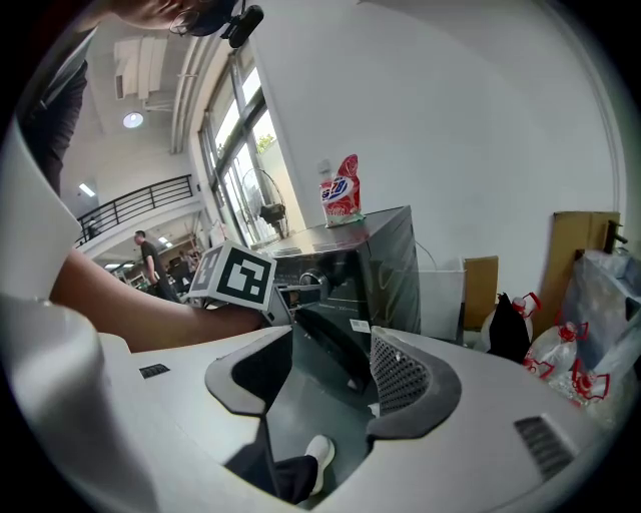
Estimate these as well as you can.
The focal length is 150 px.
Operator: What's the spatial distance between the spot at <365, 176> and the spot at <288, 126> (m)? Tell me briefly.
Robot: Estimated: 0.829 m.
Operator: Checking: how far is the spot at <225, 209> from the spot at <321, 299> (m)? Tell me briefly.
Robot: Estimated: 4.030 m.
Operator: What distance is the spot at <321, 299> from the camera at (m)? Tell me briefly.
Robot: Its depth is about 0.238 m.
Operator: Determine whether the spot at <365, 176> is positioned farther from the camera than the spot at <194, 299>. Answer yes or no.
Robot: Yes.
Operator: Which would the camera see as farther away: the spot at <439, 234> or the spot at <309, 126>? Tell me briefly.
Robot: I'd go with the spot at <309, 126>.
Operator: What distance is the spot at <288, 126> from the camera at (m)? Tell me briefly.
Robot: 1.028 m.
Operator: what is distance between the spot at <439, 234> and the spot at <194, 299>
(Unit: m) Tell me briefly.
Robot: Estimated: 1.011 m.
